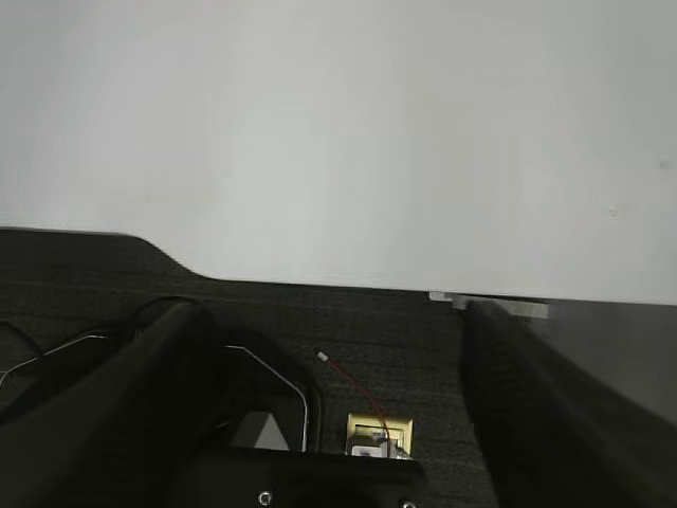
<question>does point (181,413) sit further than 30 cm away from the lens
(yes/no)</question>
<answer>no</answer>
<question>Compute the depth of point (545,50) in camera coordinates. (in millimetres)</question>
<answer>approximately 334 mm</answer>
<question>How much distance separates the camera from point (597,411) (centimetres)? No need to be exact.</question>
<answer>approximately 8 cm</answer>
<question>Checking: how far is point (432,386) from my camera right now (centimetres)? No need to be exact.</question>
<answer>approximately 92 cm</answer>
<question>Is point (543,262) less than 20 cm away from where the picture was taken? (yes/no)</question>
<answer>no</answer>
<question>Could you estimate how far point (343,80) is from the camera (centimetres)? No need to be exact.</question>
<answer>approximately 33 cm</answer>
